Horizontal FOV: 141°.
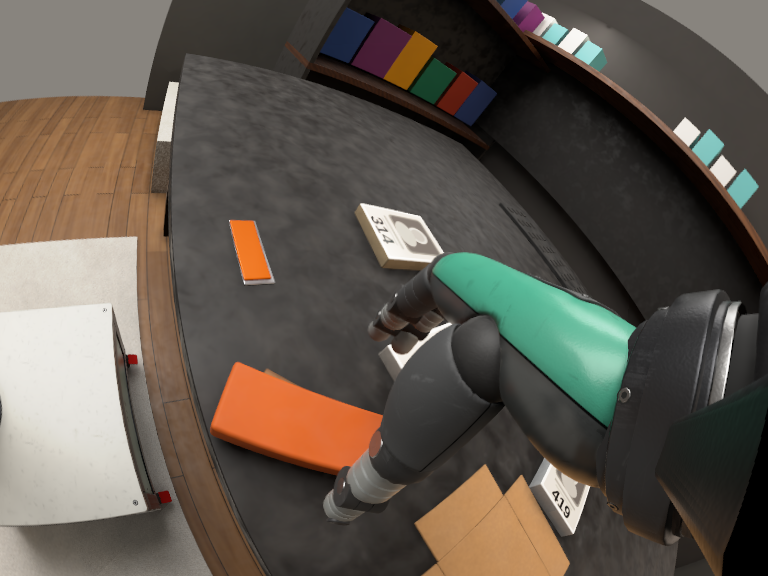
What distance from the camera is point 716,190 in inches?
27.41

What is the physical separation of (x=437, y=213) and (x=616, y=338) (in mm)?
657

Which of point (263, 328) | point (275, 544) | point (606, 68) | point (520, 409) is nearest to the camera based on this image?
point (520, 409)

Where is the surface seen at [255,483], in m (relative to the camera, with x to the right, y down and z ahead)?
(-0.098, 0.150, 0.192)

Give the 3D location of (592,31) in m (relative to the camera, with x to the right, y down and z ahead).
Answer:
(1.291, -1.589, 1.146)

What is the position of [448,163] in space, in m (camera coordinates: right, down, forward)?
(0.238, -0.459, 1.071)

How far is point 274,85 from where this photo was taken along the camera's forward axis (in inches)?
28.60

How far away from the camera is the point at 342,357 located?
0.315 meters

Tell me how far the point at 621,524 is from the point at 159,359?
1273 mm

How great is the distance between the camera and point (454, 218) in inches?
28.74

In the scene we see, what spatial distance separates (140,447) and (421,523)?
721 millimetres

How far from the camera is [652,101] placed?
1.021m

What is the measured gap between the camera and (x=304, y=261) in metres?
0.371

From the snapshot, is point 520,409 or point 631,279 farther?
point 631,279

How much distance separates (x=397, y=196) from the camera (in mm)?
632

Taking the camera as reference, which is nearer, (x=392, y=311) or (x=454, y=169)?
(x=392, y=311)

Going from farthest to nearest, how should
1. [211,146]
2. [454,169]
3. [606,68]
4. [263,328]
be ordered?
1. [606,68]
2. [454,169]
3. [211,146]
4. [263,328]

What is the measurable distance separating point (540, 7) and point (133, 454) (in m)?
2.917

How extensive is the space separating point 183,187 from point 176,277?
0.149 m

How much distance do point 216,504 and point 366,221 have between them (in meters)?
0.837

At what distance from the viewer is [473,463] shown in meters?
0.310

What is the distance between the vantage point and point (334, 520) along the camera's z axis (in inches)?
5.43

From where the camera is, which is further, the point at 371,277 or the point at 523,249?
the point at 523,249
